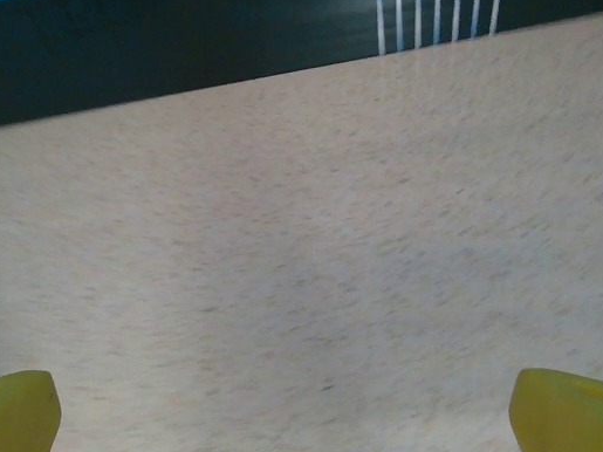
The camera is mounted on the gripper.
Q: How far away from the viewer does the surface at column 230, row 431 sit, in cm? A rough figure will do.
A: Approx. 27 cm
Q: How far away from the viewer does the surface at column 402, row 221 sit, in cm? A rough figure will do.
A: Approx. 35 cm
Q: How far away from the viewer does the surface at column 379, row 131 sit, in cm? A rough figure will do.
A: Approx. 41 cm
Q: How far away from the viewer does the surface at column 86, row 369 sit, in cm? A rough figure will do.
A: Approx. 31 cm
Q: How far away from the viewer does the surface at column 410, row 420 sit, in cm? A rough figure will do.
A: Approx. 26 cm
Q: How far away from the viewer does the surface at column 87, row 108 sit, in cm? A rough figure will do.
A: Approx. 53 cm
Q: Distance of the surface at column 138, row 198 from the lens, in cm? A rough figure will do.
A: Approx. 41 cm
